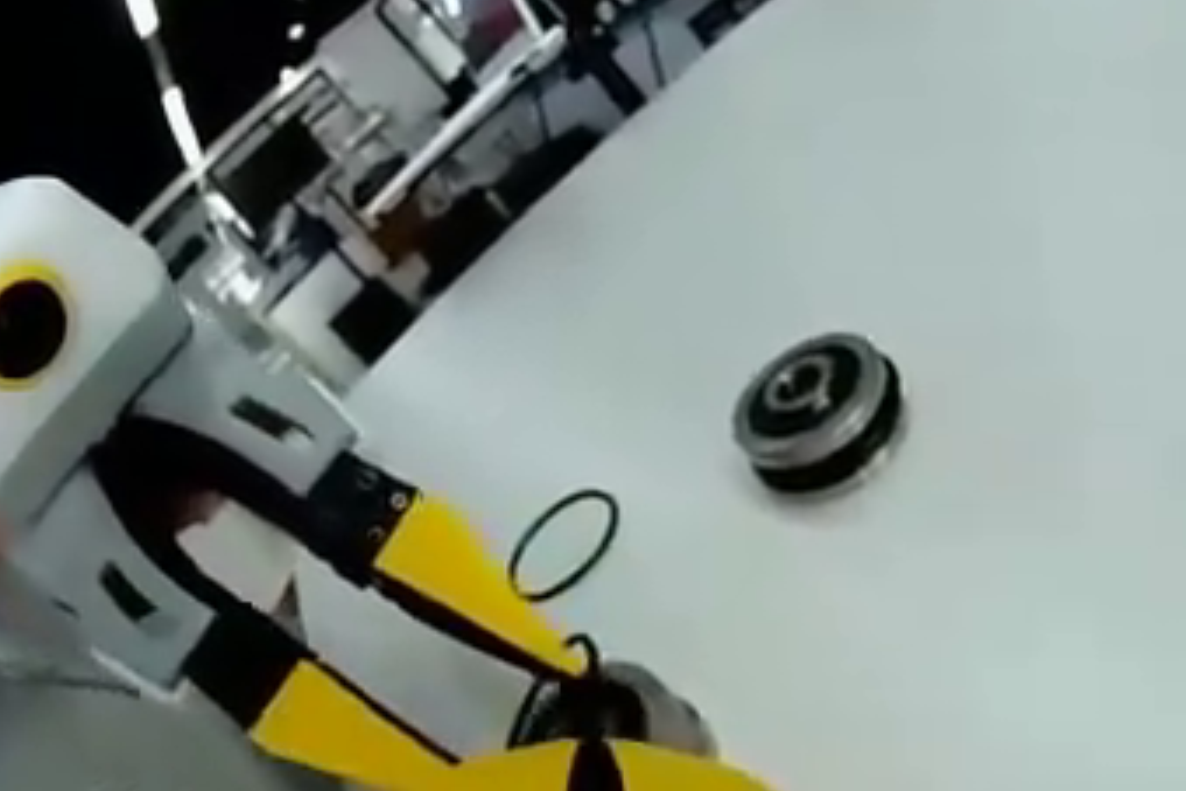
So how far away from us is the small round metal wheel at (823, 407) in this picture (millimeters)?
164
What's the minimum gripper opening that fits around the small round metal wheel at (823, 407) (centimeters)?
4.1
